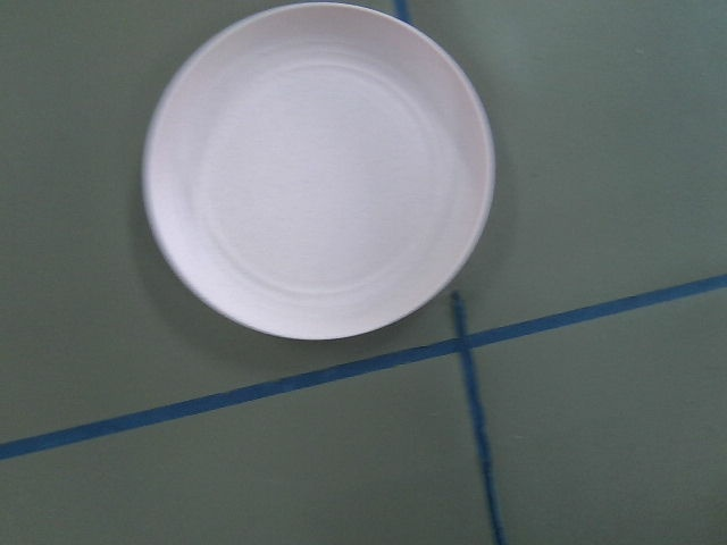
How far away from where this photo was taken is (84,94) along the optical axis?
1.182 feet

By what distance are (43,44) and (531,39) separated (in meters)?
0.35

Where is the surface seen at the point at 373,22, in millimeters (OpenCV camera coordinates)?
(6, -176, 366)

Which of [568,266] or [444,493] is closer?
[444,493]

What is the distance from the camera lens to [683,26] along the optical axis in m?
0.42

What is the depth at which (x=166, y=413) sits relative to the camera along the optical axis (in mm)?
351

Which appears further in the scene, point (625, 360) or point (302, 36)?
point (625, 360)

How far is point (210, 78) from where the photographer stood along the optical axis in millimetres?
352

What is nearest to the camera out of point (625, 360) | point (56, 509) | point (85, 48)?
point (56, 509)

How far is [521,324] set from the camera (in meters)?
0.38

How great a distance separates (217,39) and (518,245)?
0.830ft

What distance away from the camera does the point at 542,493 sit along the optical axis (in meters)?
0.38

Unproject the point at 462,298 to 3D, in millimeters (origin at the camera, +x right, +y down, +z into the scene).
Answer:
(71, 16, 379)

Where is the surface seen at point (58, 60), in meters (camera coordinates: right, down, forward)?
(-0.209, -0.147, 0.360)

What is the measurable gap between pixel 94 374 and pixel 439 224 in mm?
252

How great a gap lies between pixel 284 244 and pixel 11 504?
240mm

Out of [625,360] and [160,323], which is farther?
[625,360]

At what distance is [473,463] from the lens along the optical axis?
0.37m

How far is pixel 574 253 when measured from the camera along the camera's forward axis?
1.290 feet

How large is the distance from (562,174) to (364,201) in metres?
0.15

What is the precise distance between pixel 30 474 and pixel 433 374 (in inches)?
10.69

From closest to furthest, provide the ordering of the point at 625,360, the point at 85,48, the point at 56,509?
1. the point at 56,509
2. the point at 85,48
3. the point at 625,360

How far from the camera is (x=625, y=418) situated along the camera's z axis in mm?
388
